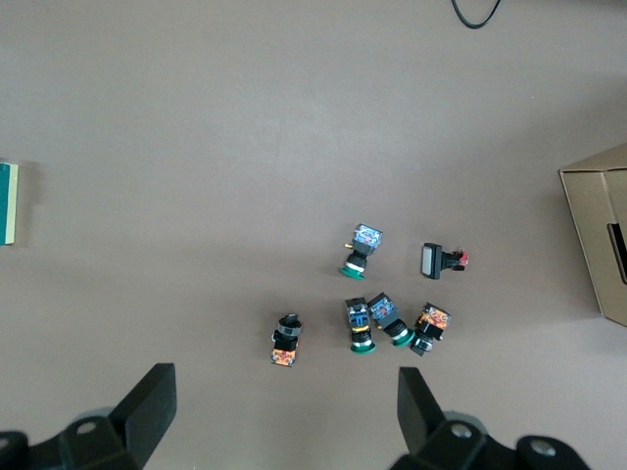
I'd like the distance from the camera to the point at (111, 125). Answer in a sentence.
The z-distance from the camera to the point at (111, 125) is 55.5 centimeters.
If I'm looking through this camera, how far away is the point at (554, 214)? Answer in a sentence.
The point at (554, 214) has a depth from the camera of 57.1 centimeters.
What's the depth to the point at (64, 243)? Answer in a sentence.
The point at (64, 243) is at a depth of 57.7 centimeters.
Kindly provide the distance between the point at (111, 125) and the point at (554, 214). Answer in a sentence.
Going straight from the point at (111, 125) to the point at (554, 214) covers 67.7 centimeters.
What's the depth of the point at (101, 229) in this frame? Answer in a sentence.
Looking through the camera, the point at (101, 229) is about 57.5 centimeters away.
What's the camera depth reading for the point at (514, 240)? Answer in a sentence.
The camera's distance to the point at (514, 240) comes out to 57.7 centimeters.
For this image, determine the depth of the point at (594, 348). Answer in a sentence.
Seen from the camera, the point at (594, 348) lies at a depth of 59.9 centimeters.
